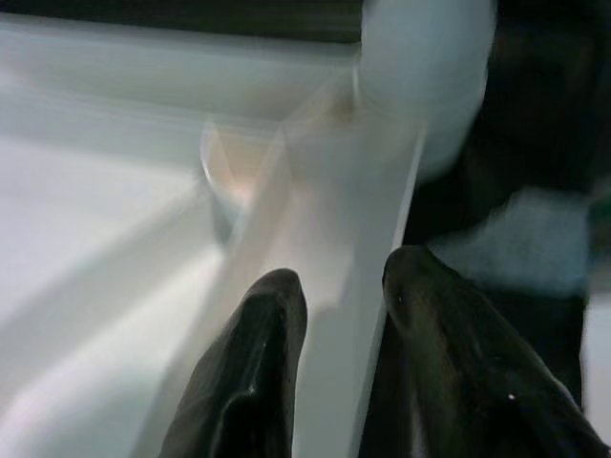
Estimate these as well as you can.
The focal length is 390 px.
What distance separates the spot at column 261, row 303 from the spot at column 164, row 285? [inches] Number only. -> 4.3
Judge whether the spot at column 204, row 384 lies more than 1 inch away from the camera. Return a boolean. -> True
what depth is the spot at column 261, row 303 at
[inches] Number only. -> 2.9
